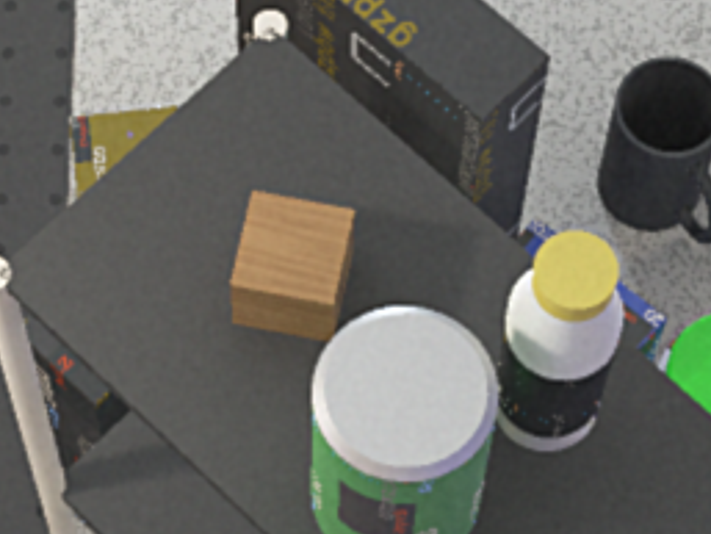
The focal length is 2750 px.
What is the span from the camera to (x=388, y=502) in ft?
3.239

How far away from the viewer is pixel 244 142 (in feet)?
3.753

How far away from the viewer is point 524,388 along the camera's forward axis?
3.415 ft

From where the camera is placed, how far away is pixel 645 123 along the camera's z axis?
1744mm

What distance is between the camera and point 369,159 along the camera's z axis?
1.142m

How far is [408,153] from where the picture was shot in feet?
3.751

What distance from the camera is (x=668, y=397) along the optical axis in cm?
110.4

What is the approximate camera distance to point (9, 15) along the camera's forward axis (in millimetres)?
2820
